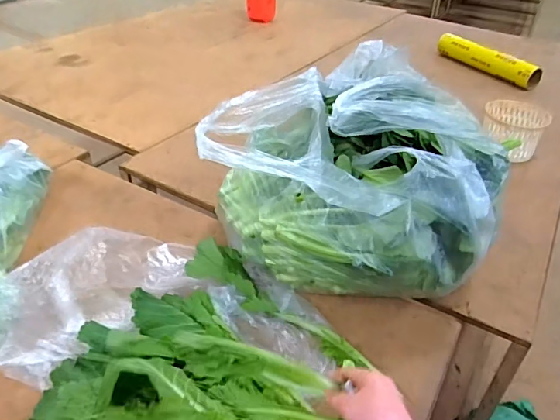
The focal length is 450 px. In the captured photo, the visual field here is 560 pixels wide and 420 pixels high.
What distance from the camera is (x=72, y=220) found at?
1.05 meters

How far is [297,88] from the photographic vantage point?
68.3 cm

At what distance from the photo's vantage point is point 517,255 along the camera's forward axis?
0.90 meters

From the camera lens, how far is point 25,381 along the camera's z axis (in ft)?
2.27

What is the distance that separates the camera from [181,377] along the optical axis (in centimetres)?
58.1

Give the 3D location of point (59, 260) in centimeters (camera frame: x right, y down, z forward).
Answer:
(-34.3, 7.9, 73.0)

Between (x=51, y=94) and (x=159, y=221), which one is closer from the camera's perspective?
(x=159, y=221)

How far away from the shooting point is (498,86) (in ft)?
5.64

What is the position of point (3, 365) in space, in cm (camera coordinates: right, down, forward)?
(-39.0, 22.0, 66.9)

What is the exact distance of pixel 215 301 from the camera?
75.4 centimetres

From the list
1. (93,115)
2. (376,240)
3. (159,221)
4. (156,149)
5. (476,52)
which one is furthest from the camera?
(476,52)

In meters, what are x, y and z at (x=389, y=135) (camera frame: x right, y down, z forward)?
(0.193, -0.131, 0.773)

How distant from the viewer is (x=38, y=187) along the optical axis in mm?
996

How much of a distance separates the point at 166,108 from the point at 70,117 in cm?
27.7

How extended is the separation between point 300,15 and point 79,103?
4.981 feet

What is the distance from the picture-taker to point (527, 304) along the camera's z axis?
2.588 feet

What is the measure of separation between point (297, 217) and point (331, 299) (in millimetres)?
190

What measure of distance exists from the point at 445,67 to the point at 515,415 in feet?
4.61

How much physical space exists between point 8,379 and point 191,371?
0.29m

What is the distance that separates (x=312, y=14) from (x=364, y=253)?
226.8cm

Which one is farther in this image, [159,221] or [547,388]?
[547,388]

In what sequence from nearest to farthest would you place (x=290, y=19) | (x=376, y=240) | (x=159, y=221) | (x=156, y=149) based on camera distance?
1. (x=376, y=240)
2. (x=159, y=221)
3. (x=156, y=149)
4. (x=290, y=19)
